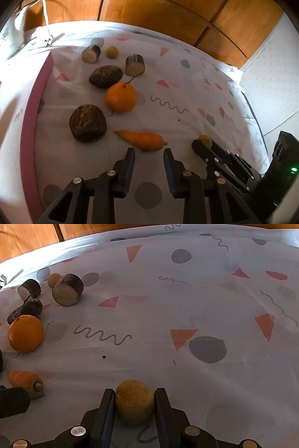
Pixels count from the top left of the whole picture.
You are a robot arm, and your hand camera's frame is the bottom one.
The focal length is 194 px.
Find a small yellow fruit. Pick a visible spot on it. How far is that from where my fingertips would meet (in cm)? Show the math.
Where the fingertips would meet: pixel (136, 395), depth ~ 12.9 cm
Small yellow fruit: pixel (134, 402), depth ~ 10.4 cm
Forward = object depth - fingertip depth = 10.4 - 12.9 = -2.5 cm
Right of the fingertips ~ -0.1 cm
Down from the fingertips ~ -0.3 cm
Distance = sqrt(forward**2 + right**2 + down**2) = sqrt((-2.5)**2 + (-0.1)**2 + (-0.3)**2) = 2.5 cm
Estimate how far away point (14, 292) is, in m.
0.29
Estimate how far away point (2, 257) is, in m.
0.44
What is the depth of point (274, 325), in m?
0.15
